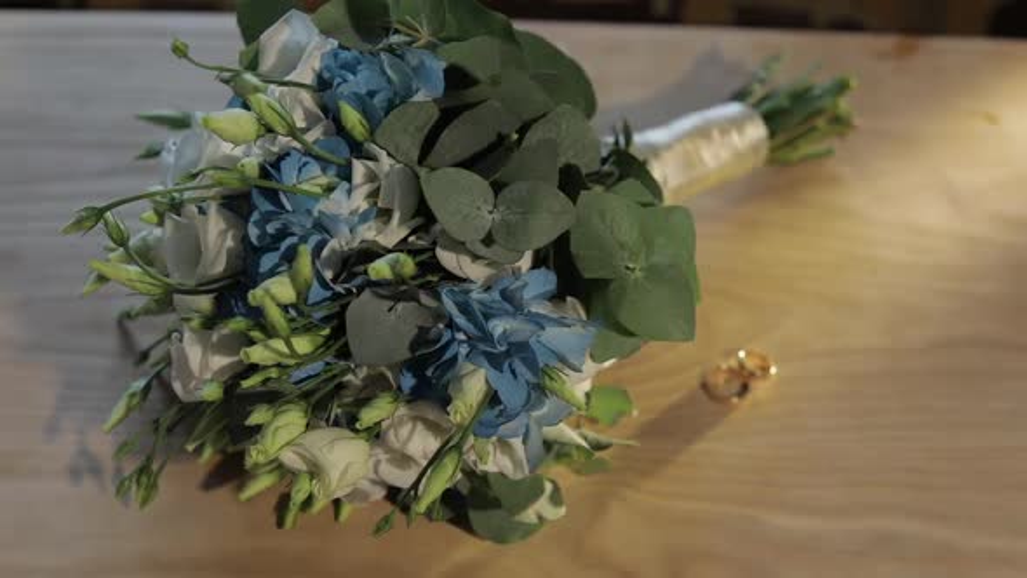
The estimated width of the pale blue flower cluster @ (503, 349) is 0.083 meters.
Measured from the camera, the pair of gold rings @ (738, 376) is 0.892 meters away.
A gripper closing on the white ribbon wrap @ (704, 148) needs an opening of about 0.045 meters.
